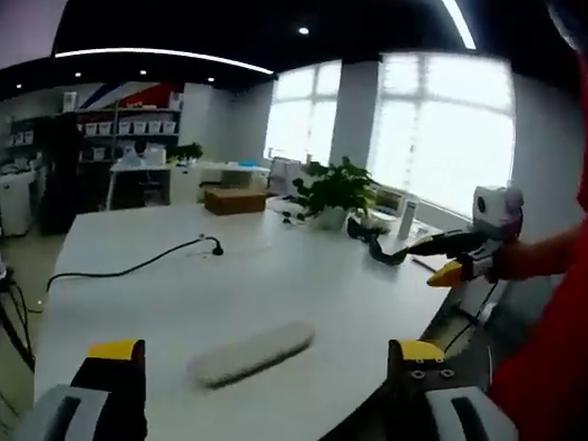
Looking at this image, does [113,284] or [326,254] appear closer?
[113,284]

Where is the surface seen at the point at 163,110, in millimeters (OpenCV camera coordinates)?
(-3091, -2720, 4628)

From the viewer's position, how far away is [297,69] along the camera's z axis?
12.697 ft

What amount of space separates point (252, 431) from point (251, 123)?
569.2cm

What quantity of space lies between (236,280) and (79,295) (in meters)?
0.424

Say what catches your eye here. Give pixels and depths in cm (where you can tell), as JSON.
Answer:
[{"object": "white table", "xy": [150, 300], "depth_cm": 44.0}, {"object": "cardboard box", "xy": [236, 199], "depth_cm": 115.6}, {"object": "white rolled-up cutlery case", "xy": [251, 352], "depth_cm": 37.5}, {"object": "potted plant", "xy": [334, 188], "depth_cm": 113.8}, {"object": "black cable", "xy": [139, 264]}]

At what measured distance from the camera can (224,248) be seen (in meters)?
0.767

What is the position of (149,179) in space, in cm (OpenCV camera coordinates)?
(-310.1, -93.1, 438.5)

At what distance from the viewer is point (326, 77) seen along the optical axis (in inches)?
134.60

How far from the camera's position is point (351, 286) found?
2.196ft

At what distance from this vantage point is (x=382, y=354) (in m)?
0.411

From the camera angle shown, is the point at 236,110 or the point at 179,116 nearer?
the point at 179,116

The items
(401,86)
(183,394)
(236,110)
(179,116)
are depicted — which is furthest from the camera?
(236,110)

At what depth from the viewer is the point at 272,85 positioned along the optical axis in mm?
4516

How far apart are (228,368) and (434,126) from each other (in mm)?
2887

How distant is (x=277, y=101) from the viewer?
4441 millimetres

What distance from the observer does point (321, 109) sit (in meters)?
3.592

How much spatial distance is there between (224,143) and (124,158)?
3151 mm
